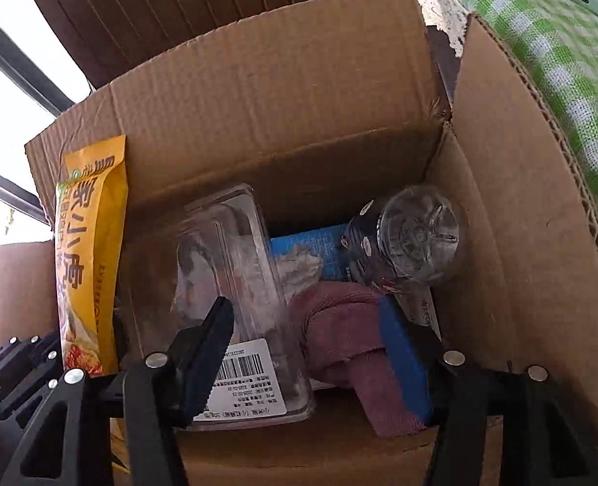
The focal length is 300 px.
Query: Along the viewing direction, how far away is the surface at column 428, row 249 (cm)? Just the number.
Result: 13.9
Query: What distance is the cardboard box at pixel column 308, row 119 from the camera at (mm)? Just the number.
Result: 133
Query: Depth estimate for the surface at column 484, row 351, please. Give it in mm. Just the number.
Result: 123
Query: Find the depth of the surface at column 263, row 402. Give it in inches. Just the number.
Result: 5.0
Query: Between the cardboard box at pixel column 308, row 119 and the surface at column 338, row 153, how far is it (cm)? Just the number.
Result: 2.6
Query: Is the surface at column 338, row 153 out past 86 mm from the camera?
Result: yes
